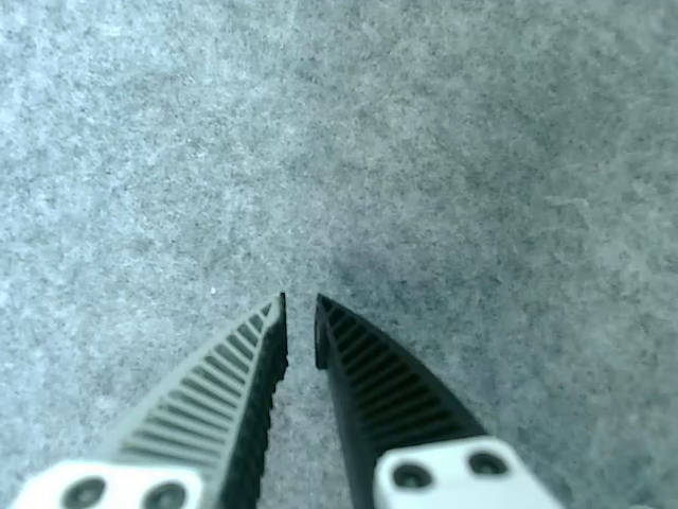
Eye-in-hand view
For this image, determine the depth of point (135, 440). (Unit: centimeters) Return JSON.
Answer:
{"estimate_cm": 8.2}
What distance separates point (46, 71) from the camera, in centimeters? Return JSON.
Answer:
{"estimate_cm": 15.3}
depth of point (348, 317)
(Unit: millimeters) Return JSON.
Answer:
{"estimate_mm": 126}
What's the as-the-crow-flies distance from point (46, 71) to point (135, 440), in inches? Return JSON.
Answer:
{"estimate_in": 5.0}
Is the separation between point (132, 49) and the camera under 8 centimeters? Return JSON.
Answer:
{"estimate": false}
